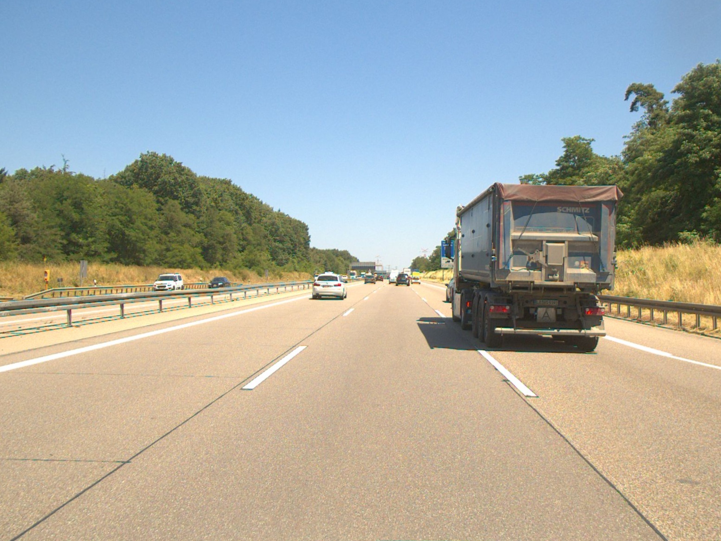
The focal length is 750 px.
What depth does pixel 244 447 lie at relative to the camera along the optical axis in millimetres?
6613

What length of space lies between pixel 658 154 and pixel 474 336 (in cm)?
4865

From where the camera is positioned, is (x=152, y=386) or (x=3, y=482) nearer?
(x=3, y=482)

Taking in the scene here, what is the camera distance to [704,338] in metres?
19.6

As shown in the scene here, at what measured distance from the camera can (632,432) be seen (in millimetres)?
7398

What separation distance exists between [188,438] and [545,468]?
3.21 meters

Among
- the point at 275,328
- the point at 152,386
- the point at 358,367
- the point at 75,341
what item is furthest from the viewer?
the point at 275,328

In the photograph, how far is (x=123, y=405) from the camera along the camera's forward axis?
28.2ft

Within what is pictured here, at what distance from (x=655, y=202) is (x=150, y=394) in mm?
60936

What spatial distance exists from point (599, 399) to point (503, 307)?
18.6ft

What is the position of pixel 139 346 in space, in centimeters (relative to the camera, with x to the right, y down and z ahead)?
(-442, 145, 1523)

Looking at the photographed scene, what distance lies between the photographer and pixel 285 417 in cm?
801

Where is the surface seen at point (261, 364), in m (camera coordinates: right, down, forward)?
(-1.65, 1.49, 12.63)

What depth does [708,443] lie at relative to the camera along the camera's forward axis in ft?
22.5

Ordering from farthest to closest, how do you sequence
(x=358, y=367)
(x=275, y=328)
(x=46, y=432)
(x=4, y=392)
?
(x=275, y=328), (x=358, y=367), (x=4, y=392), (x=46, y=432)

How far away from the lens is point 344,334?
19100 mm

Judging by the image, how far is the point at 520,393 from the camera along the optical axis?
9781 millimetres

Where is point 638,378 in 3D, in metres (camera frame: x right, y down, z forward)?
(4.31, 1.59, 11.46)

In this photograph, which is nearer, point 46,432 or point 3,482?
point 3,482

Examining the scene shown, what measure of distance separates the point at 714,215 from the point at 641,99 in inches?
1213

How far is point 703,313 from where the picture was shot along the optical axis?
25679 millimetres

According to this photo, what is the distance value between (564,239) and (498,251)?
139cm

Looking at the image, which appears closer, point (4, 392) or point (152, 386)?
point (4, 392)
